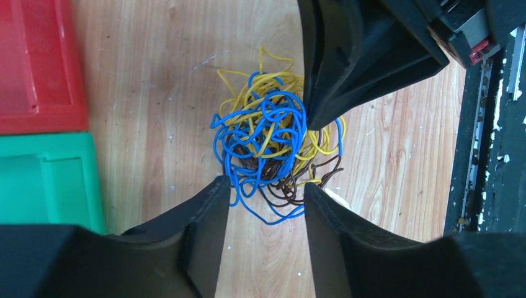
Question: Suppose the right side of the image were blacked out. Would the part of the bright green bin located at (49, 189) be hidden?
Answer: No

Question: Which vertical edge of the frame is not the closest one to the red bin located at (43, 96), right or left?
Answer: Right

